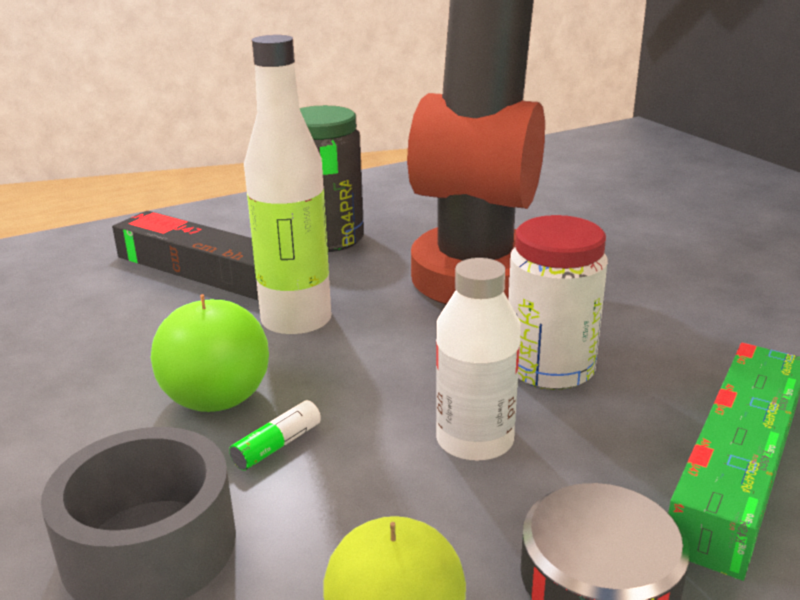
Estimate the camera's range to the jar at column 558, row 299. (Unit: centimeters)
Around 57.5 centimeters.
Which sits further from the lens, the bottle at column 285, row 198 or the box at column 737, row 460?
The bottle.
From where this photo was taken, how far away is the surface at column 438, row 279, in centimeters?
Around 72.3 centimeters.
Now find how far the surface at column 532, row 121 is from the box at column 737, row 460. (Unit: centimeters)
Around 31.7 centimeters.
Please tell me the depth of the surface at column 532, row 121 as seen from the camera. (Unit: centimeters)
Around 67.7 centimeters.
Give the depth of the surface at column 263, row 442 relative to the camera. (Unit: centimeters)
Around 54.4 centimeters.
